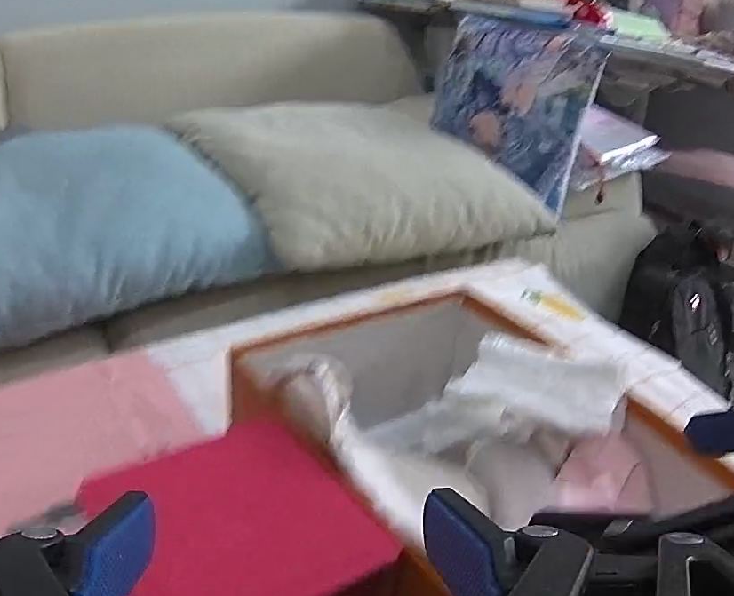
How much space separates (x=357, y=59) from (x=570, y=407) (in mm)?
1333

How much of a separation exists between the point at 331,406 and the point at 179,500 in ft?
0.319

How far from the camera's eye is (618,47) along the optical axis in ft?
4.274

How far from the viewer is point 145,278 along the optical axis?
674mm

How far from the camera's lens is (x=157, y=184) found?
2.461 ft

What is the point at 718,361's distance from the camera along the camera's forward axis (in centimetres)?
113.4

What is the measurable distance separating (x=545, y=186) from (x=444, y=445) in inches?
28.42

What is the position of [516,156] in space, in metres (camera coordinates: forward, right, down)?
(1.097, 0.258, -0.241)

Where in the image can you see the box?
[678, 428]

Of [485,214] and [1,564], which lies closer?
[1,564]

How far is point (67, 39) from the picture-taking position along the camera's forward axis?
3.931 ft

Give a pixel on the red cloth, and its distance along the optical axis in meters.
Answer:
(251, 535), 0.290 meters

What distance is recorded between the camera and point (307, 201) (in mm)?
780

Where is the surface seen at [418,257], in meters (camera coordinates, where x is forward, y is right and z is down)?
(0.866, 0.068, -0.054)

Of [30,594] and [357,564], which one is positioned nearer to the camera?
[30,594]

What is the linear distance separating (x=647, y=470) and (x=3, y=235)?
2.094 ft

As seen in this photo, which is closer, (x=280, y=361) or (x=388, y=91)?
(x=280, y=361)

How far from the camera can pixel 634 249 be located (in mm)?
1197

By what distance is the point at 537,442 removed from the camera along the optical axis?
16.76 inches
